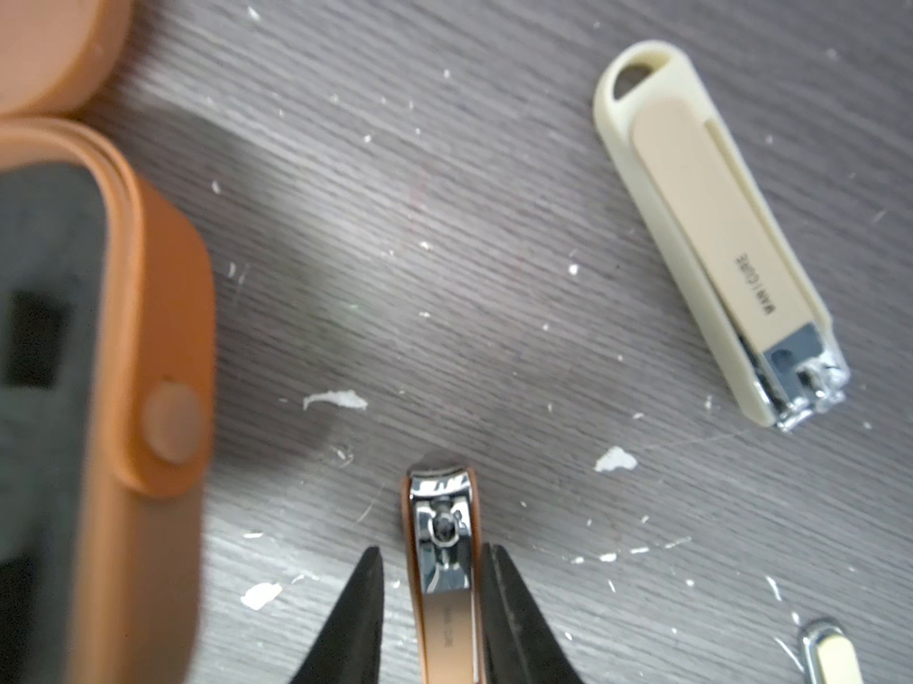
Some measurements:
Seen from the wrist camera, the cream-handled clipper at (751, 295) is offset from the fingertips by 6 cm right.
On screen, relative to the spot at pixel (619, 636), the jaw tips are higher.
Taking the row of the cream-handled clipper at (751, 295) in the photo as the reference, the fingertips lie below it.
